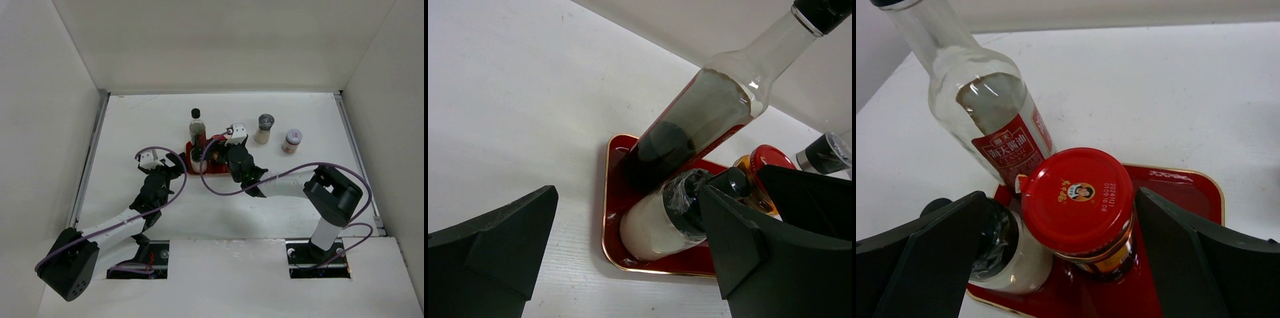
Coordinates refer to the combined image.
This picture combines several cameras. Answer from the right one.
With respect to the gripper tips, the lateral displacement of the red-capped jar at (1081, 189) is 1.2 cm right.
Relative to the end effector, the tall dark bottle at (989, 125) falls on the left.
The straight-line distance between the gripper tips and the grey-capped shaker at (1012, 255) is 7.6 cm.
